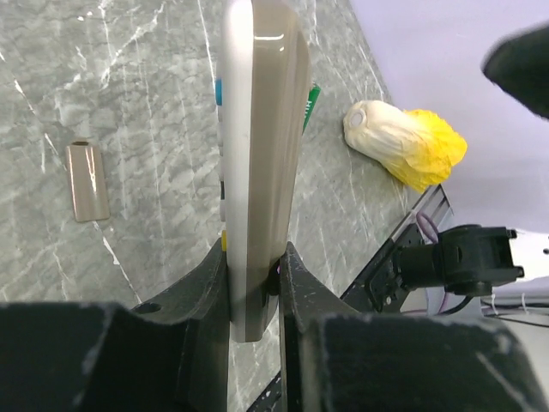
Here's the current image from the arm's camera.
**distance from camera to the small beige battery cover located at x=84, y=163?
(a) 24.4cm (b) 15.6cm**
(a)

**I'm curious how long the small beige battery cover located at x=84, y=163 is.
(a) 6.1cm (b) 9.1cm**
(a)

